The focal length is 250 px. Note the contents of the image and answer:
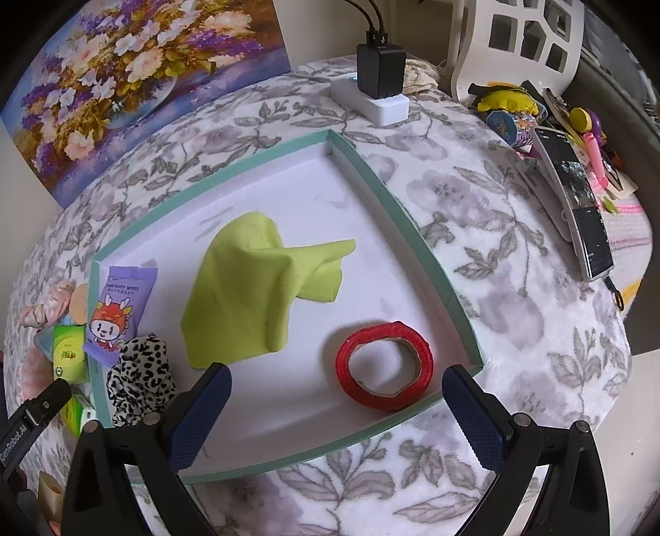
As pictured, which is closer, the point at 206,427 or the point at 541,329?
the point at 206,427

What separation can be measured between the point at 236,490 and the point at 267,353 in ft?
0.361

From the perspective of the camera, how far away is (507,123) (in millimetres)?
216

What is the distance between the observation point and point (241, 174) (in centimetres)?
20.8

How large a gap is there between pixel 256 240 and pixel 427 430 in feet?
0.550

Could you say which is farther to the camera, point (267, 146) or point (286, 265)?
point (267, 146)

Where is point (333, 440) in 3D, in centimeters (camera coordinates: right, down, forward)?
(-0.1, 9.4, 13.9)

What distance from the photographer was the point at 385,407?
0.134 metres

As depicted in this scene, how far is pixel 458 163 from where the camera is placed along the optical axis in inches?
8.47

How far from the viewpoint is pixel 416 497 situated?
0.120 meters

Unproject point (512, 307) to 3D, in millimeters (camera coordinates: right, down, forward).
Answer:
(137, 13, 160)

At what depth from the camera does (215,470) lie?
5.31 inches

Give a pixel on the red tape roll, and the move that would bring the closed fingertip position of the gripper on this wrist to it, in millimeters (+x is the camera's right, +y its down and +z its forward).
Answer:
(386, 367), offset (32, 12, 24)

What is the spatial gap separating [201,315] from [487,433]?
183 millimetres

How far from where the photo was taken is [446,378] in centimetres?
10.1

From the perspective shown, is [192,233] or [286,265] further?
[192,233]

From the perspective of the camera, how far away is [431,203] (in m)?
0.198

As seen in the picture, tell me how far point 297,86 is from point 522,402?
480mm
